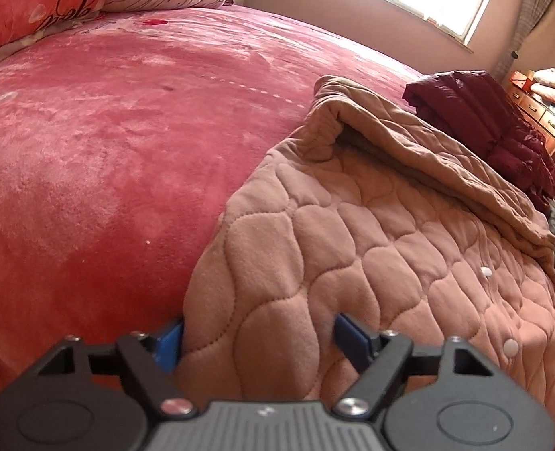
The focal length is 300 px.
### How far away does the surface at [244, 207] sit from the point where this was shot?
6.5 in

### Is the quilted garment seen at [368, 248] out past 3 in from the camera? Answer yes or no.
Yes

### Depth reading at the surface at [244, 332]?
5.1 in

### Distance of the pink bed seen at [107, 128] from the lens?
9.0 in

